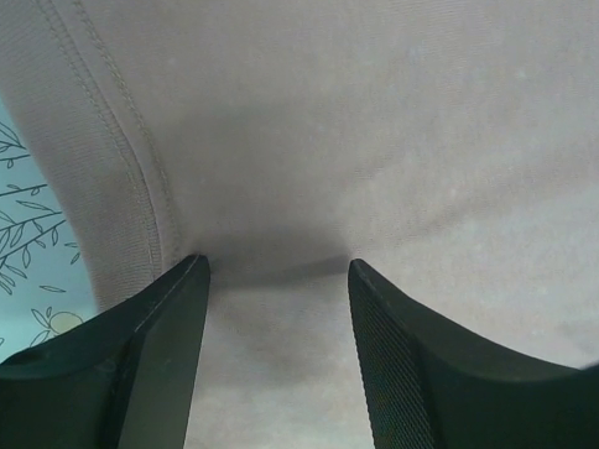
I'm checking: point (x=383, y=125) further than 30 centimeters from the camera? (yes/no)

no

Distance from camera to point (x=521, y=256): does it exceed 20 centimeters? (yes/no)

no

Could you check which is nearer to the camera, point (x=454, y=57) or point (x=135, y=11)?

point (x=135, y=11)

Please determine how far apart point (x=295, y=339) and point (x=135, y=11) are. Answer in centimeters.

11.5

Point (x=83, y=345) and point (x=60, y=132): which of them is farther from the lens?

point (x=60, y=132)

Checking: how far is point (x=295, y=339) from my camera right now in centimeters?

17.1

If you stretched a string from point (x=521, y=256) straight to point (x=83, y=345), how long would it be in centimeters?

14.5

